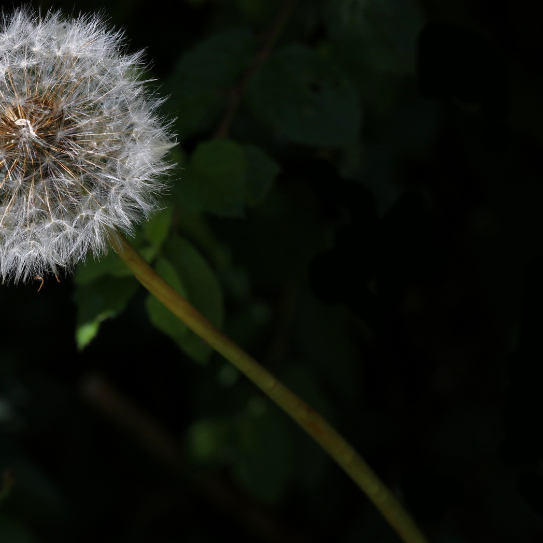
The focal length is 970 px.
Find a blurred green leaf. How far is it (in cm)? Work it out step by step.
Pixel: (305, 98)
Endpoints: (259, 69), (358, 131)
Size in pixels = √((358 - 259)² + (131 - 69)²) = 117 px
Actual size ≈ 2.2 cm
Distance from the camera = focal length × actual size / size in pixels = 970 × 2.2 / 117 = 18.2 cm
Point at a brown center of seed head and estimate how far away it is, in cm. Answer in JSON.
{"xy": [29, 139], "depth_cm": 15.5}
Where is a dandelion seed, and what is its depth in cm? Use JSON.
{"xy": [32, 143], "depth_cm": 15.6}
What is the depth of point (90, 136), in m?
0.16
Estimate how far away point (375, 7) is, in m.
0.19
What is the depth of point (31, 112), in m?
0.16
